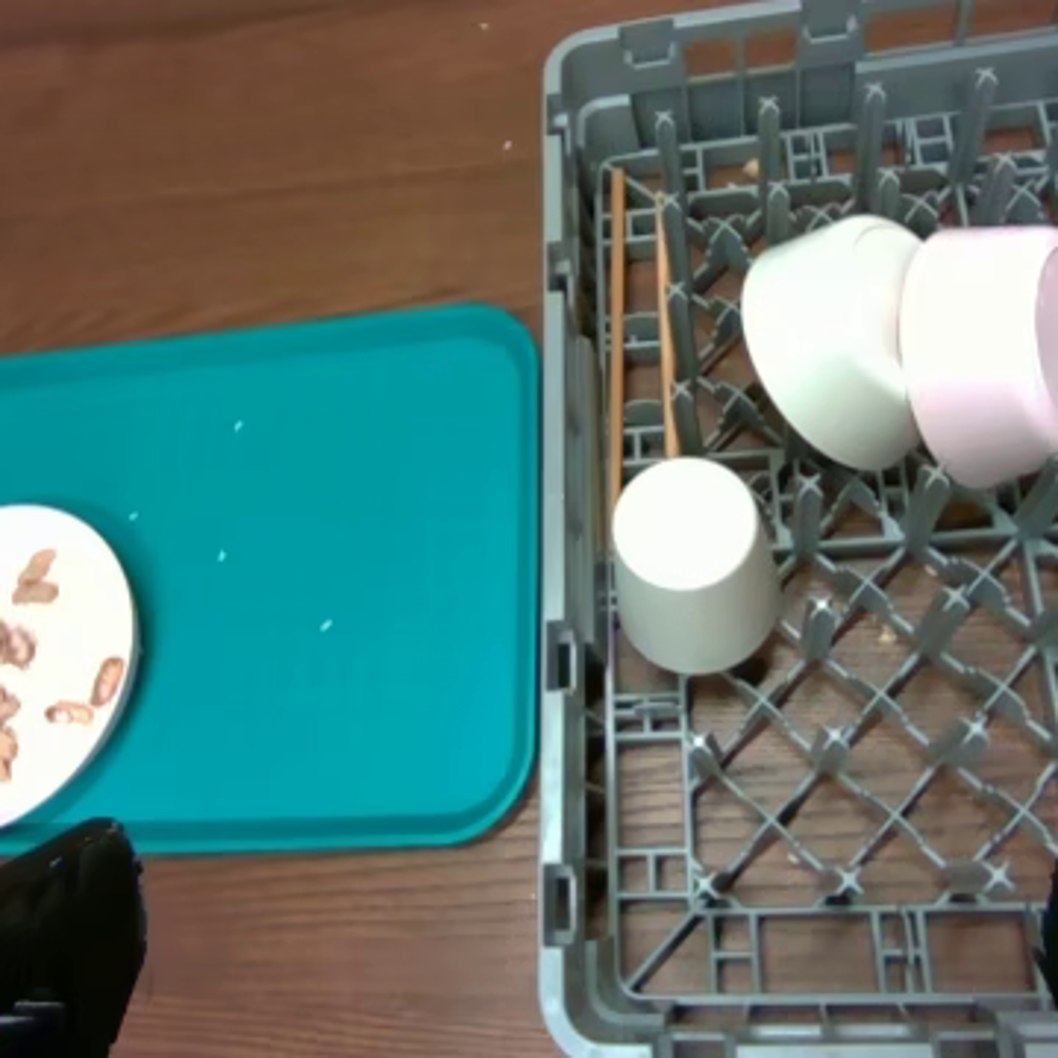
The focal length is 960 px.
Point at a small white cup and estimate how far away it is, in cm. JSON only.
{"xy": [695, 571], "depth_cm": 36.1}
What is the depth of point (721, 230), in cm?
52.6
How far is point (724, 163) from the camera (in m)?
0.569
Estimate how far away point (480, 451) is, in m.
0.541
